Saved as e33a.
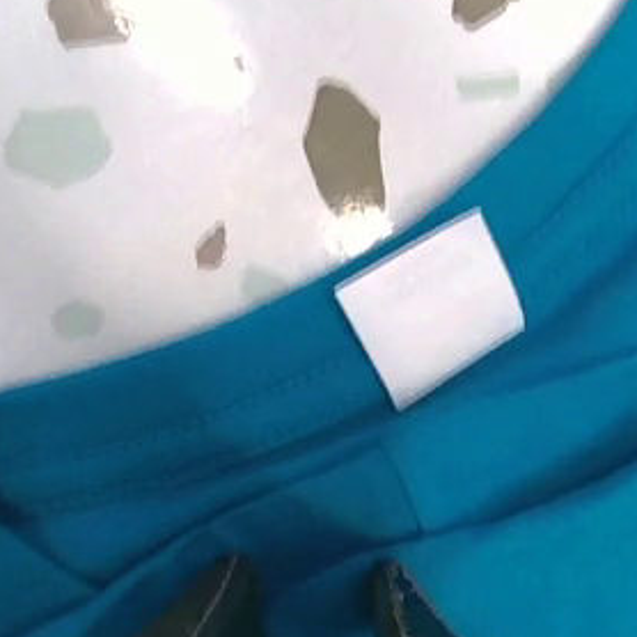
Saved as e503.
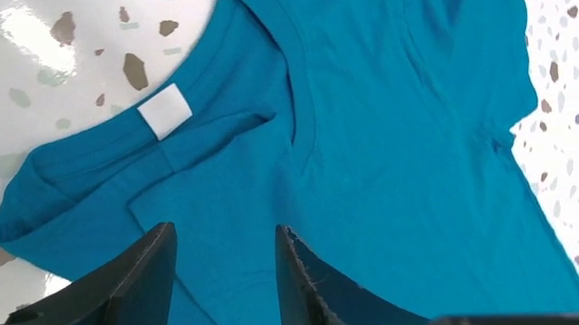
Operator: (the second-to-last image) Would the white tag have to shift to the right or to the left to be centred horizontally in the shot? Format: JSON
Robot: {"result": "left"}
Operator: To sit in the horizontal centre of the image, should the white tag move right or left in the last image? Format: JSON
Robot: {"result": "right"}
